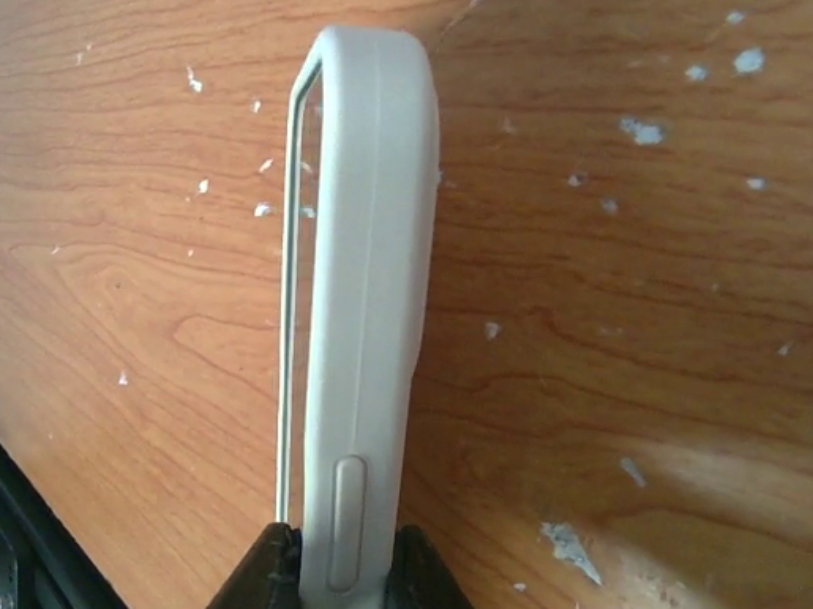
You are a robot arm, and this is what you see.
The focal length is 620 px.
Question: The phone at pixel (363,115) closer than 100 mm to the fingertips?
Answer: Yes.

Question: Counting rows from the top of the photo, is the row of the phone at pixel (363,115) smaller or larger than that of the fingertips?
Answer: Smaller.

